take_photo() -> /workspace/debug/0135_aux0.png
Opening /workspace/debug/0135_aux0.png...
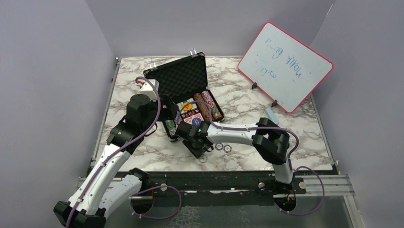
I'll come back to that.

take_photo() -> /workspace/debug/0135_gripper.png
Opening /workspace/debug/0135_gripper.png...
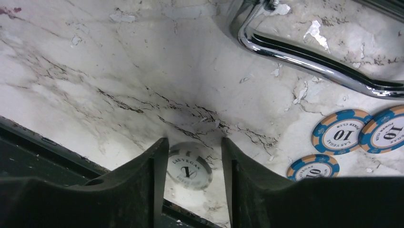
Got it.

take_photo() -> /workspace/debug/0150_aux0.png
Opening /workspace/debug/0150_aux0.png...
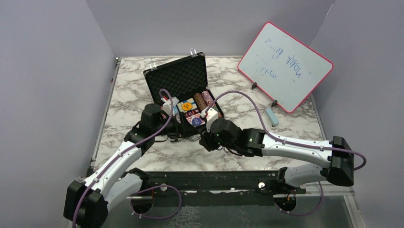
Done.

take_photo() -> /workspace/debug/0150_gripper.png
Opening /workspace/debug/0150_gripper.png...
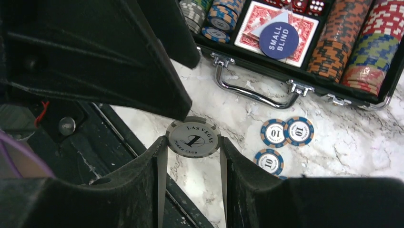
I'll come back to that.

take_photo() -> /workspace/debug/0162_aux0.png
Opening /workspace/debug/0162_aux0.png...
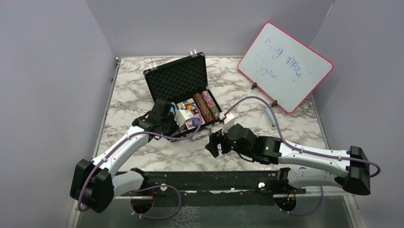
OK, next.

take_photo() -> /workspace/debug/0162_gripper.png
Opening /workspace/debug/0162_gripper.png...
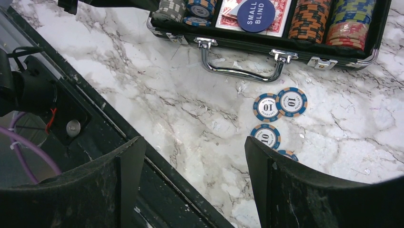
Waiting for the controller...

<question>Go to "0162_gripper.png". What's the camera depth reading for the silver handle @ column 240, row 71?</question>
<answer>28.6 cm</answer>
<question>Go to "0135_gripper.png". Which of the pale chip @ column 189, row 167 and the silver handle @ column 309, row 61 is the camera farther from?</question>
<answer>The pale chip</answer>
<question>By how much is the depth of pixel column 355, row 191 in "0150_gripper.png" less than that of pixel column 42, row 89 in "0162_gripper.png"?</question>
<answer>31.1 cm</answer>
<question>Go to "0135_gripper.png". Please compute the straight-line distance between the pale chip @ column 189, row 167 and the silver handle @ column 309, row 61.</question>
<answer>10.9 cm</answer>
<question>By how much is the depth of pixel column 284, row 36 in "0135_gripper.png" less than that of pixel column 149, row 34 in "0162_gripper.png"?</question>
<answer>23.8 cm</answer>
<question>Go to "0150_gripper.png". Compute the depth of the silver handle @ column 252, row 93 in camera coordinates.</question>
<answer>28.4 cm</answer>
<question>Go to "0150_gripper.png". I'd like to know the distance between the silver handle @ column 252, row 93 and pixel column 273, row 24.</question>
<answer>9.1 cm</answer>
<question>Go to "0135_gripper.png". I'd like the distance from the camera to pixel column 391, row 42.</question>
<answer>10.6 cm</answer>
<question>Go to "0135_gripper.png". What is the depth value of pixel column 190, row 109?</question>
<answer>13.4 cm</answer>
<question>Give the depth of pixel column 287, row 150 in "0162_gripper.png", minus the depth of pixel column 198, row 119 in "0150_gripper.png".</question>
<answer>13.6 cm</answer>
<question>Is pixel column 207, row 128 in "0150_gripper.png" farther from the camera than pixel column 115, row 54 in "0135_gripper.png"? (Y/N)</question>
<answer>Y</answer>
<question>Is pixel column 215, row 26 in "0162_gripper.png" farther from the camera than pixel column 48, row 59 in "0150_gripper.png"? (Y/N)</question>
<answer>Y</answer>
